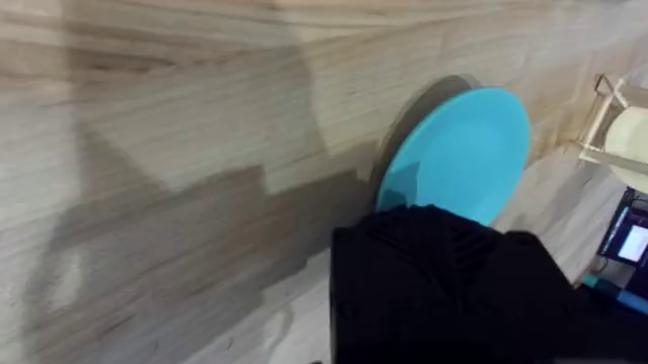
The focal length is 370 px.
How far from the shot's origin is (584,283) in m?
2.144

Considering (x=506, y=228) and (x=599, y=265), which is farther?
(x=599, y=265)

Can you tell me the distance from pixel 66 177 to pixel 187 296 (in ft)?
0.211

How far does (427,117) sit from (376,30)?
55mm

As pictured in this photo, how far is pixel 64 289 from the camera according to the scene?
111 millimetres

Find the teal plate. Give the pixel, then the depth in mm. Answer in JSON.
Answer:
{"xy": [465, 150], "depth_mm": 208}

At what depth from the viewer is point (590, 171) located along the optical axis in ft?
1.630

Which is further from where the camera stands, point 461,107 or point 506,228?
point 506,228

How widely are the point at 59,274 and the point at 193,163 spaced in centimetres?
5.0

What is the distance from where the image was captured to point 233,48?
11.6 cm

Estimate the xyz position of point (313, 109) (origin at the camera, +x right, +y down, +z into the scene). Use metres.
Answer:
(-0.003, -0.030, 0.146)

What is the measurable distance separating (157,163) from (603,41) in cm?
39.5

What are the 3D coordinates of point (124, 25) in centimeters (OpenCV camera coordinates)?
(-5.1, -4.1, 9.5)

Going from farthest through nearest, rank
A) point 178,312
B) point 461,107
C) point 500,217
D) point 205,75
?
point 500,217 → point 461,107 → point 178,312 → point 205,75

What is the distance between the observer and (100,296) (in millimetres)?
119

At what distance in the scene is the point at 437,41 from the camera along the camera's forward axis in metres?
0.180

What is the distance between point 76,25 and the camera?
89 mm

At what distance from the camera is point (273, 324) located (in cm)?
18.3
